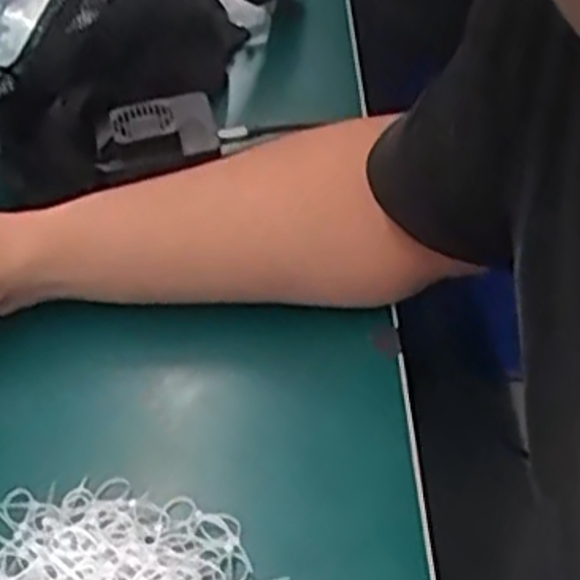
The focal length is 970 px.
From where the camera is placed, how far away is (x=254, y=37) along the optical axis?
776mm

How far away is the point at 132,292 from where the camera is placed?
20.94 inches

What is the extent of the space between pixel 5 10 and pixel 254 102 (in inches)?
10.89

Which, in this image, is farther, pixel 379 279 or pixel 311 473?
pixel 379 279

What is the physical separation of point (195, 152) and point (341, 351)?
0.556 ft

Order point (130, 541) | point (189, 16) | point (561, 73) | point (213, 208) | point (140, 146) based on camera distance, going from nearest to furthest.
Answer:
point (561, 73) < point (130, 541) < point (213, 208) < point (140, 146) < point (189, 16)

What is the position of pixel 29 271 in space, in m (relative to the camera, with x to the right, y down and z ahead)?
(-0.138, -0.009, 0.514)

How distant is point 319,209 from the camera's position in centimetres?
52.0

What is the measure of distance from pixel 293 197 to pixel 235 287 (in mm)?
61

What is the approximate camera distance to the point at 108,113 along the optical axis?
0.625 metres

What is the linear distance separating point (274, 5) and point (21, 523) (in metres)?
0.517

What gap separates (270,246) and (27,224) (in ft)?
0.417

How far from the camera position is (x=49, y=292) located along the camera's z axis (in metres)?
0.519

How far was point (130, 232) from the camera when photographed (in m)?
0.514

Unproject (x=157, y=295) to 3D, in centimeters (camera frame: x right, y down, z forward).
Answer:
(-7.3, 0.3, 53.8)

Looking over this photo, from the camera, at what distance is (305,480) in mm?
465

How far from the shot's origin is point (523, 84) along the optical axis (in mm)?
327

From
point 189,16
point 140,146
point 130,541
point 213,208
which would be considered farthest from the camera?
point 189,16

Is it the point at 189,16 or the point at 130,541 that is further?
the point at 189,16

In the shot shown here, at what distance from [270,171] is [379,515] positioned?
0.188 m

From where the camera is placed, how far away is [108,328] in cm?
52.3

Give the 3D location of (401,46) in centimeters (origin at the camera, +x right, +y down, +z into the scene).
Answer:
(11.0, -23.9, 98.4)

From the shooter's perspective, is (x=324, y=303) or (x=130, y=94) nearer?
(x=324, y=303)
